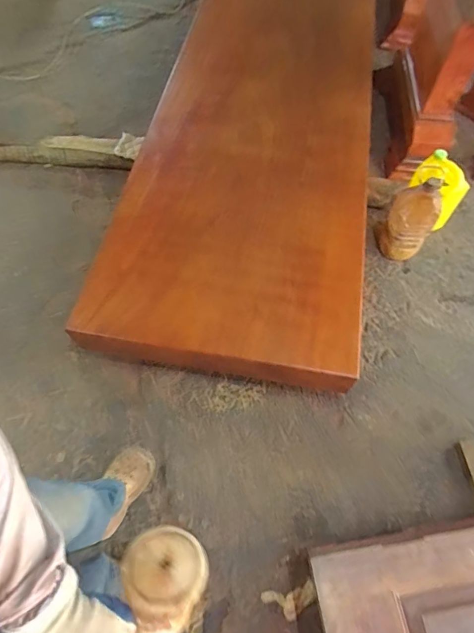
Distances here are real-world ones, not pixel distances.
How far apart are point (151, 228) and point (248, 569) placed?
112.1 centimetres

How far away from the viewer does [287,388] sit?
4.470 ft

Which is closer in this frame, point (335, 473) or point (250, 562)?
point (250, 562)

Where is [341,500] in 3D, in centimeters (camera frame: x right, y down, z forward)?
(31.9, 56.2, 121.1)

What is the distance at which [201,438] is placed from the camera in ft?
4.230

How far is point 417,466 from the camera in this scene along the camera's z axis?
124.7cm

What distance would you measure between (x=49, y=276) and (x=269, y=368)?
3.216 ft

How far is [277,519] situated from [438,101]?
168.5cm

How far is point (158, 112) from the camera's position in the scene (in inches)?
66.93

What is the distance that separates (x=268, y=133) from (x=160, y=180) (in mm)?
485

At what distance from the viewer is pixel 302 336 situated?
4.080ft

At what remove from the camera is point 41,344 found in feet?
4.718

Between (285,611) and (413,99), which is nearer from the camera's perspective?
(285,611)

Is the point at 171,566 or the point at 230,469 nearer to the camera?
the point at 171,566

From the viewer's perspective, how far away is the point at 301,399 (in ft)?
4.396

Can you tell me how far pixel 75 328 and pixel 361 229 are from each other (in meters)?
1.003

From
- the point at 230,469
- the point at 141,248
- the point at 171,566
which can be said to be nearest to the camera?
the point at 171,566

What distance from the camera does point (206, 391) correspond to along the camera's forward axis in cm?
136.0

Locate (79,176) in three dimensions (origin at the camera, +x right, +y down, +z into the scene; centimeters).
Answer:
(-74.0, -65.6, 187.6)

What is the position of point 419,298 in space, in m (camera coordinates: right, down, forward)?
(0.709, -0.068, 1.542)

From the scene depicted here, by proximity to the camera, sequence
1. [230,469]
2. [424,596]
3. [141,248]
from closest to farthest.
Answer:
[424,596] → [230,469] → [141,248]

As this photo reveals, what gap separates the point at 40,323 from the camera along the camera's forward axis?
1.497m

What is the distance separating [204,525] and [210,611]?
20.7 centimetres
